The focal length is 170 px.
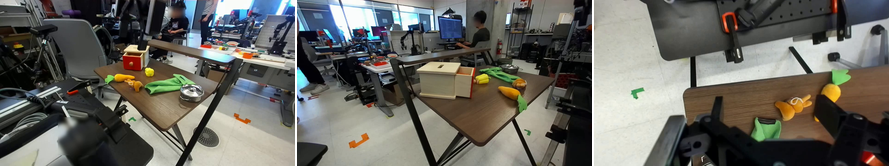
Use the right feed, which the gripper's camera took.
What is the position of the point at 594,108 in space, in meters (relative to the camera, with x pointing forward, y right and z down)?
(1.000, -0.875, 0.146)

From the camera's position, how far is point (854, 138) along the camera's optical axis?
90mm

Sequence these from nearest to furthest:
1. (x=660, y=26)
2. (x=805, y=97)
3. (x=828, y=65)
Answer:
(x=660, y=26) → (x=805, y=97) → (x=828, y=65)

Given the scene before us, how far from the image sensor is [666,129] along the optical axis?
0.104 meters

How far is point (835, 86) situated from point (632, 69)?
1064 mm

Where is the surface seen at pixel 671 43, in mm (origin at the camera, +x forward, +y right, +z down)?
(374, -157, -88)

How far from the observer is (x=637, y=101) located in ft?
3.407

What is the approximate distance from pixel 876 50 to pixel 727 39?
140.7 cm

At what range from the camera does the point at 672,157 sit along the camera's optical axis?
3.22 inches

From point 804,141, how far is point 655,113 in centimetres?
114.7

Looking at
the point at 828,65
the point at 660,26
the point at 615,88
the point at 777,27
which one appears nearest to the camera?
the point at 660,26

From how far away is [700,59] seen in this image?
3.477 ft

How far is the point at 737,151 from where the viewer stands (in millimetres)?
87

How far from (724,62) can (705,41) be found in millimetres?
706

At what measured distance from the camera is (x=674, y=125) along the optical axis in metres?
0.106

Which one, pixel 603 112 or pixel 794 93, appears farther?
pixel 603 112

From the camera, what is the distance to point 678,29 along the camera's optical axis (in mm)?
372

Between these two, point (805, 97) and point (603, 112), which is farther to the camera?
point (603, 112)

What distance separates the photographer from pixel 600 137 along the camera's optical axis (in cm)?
103.5

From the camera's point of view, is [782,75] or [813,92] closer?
[813,92]

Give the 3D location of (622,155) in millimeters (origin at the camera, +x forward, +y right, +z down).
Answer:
(1078, -761, 456)

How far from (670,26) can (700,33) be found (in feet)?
0.209

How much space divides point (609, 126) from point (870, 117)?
1.317m
